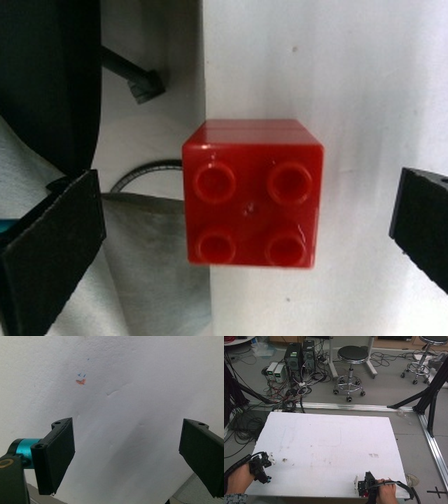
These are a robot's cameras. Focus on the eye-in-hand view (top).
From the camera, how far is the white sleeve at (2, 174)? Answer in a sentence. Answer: Seen from the camera, the white sleeve at (2, 174) lies at a depth of 19.7 cm.
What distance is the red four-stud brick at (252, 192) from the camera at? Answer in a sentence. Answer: The depth at the red four-stud brick at (252, 192) is 7.0 cm.
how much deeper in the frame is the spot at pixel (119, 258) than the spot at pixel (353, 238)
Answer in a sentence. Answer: Depth-wise, the spot at pixel (119, 258) exceeds the spot at pixel (353, 238) by 14.9 cm.
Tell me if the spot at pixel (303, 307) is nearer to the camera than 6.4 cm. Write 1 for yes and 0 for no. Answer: 0
